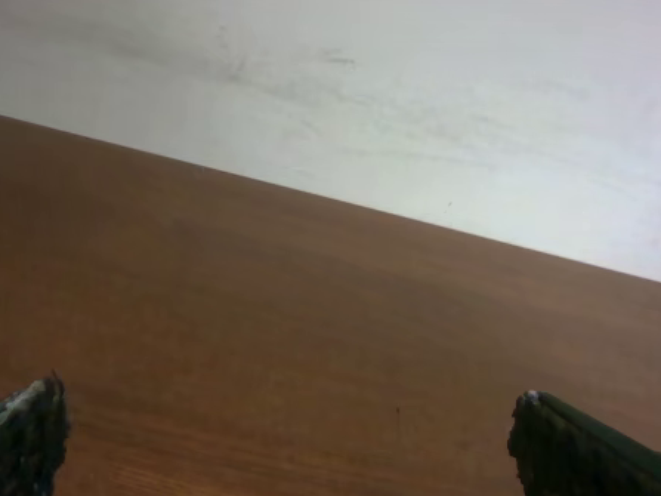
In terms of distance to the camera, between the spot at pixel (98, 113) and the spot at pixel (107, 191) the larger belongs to the spot at pixel (98, 113).
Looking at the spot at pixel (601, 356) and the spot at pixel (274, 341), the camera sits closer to the spot at pixel (274, 341).
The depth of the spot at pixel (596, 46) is 528 millimeters.
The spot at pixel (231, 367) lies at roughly 334 millimeters from the camera.
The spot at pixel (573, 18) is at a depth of 516 millimeters.
